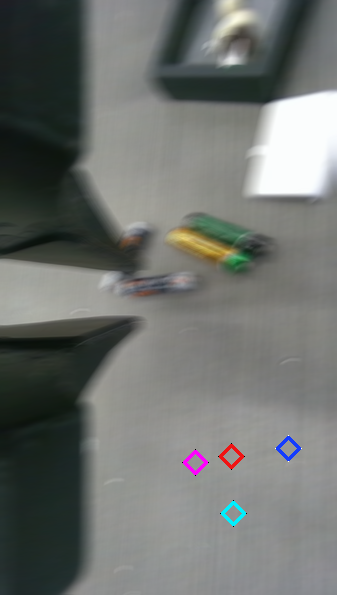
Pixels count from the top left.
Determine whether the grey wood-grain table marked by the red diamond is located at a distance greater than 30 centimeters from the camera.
No.

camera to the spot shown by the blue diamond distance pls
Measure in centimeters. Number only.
13.6

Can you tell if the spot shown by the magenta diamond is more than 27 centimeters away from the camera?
No.

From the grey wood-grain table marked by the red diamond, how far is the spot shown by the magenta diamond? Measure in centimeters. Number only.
2.0

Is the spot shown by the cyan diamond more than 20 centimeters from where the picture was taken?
No.

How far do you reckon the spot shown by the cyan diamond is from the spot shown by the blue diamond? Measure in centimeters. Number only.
4.3

